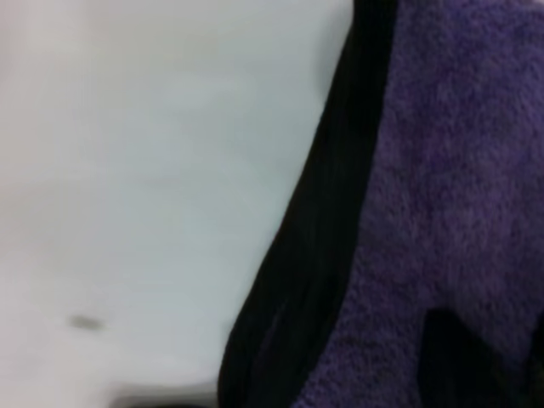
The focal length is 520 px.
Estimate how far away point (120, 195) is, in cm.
13.6
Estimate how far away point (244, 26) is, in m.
0.124
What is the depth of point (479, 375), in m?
0.094
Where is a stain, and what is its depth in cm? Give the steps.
Location: (82, 322)
Opposite edges: (69, 319), (104, 326)
Size in the image = √((104 − 69)² + (326 − 319)²) = 36 px
Real size ≈ 1.0 cm
Distance = focal length × real size / size in the image = 520 × 1.0 / 36 = 14.4 cm
